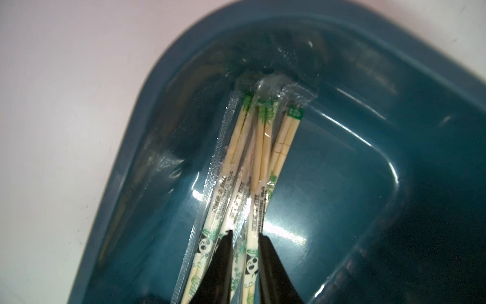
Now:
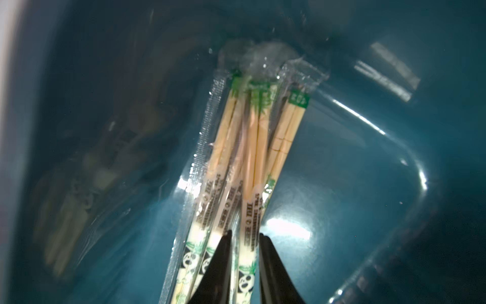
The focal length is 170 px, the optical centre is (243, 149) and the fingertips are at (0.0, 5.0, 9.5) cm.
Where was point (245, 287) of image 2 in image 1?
[251, 269]
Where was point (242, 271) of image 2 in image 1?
[249, 254]
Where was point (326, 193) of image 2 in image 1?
[319, 189]
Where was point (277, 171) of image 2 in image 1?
[278, 169]
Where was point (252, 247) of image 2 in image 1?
[258, 232]
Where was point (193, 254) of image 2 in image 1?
[207, 240]
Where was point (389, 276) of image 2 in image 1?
[372, 258]
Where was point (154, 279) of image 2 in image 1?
[173, 264]
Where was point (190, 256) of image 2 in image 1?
[205, 242]
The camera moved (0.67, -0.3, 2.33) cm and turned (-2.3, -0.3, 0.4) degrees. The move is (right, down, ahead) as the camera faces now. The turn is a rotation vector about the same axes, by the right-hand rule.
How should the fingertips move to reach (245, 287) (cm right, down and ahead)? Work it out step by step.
In image 1: (251, 269)
Lens distortion: small
With the camera's turn undone = (251, 269) rotated by (2.3, 0.3, -0.4) degrees = (252, 259)
Parallax in y = 259 - 287 = -28 px
Pixels from centre = 259 - 149 = 110 px
Depth = (focal length · move down - pixels from centre · move ahead) / parallax = (170 · (-0.3) - 110 · 2.33) / (-28) = (-51 - 256.3) / (-28) = -307.3 / (-28) = 11.0 cm
Right of the camera ≈ 0.1 cm
Down from the camera ≈ 8.4 cm
Offset = (right, down, depth) - fingertips = (0.1, 8.4, 11.0) - (0.0, 5.0, 9.5) = (0.1, 3.4, 1.5) cm
Between the fingers? no
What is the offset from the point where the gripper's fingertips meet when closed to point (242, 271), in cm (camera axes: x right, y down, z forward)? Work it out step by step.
In image 1: (249, 254)
Lens distortion: small
With the camera's turn undone = (249, 254) rotated by (2.3, 0.3, -0.4) degrees = (250, 245)
Parallax in y = 245 - 271 = -26 px
Pixels from centre = 245 - 149 = 96 px
Depth = (focal length · move down - pixels from centre · move ahead) / parallax = (170 · (-0.3) - 96 · 2.33) / (-26) = (-51 - 223.68) / (-26) = -274.68 / (-26) = 10.6 cm
Right of the camera ≈ 0.0 cm
Down from the camera ≈ 7.1 cm
Offset = (right, down, depth) - fingertips = (0.0, 7.1, 10.6) - (0.0, 5.0, 9.5) = (0.0, 2.1, 1.1) cm
Between the fingers? no
